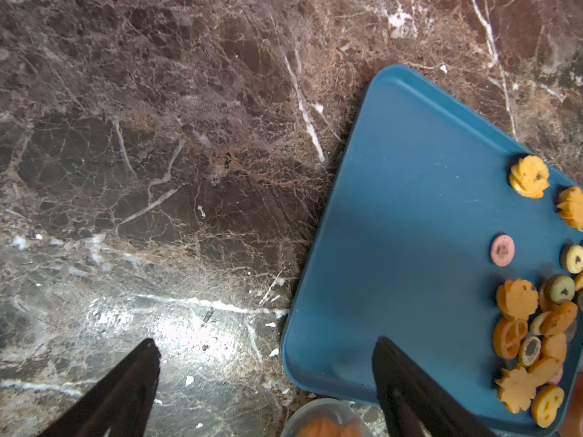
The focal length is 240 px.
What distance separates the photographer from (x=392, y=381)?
0.085 m

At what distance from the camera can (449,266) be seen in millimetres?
267

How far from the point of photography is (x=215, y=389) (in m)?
0.190

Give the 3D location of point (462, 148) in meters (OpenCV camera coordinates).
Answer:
(0.169, -0.066, 0.266)

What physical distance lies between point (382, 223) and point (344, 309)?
80 mm

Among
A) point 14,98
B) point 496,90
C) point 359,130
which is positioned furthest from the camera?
point 496,90

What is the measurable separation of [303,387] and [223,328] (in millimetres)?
81

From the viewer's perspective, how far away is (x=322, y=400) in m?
0.221

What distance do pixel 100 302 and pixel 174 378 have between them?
0.076 m

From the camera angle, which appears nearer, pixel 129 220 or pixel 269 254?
pixel 129 220

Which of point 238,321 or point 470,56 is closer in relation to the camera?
point 238,321

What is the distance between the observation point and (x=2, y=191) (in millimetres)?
131

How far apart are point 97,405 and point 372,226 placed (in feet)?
0.703

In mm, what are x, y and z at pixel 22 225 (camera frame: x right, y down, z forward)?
(-171, 5, 136)

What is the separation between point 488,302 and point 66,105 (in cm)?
41.3

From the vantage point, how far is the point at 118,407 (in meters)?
0.064

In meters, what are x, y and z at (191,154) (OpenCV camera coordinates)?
(-0.075, -0.044, 0.172)

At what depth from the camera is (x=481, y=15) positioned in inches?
10.61

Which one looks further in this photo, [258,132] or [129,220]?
[258,132]

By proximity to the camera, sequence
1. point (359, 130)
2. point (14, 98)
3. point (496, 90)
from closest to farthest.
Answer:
point (14, 98) → point (359, 130) → point (496, 90)

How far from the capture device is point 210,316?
0.184 meters

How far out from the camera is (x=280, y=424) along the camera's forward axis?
0.213m

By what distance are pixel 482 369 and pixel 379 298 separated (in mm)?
160
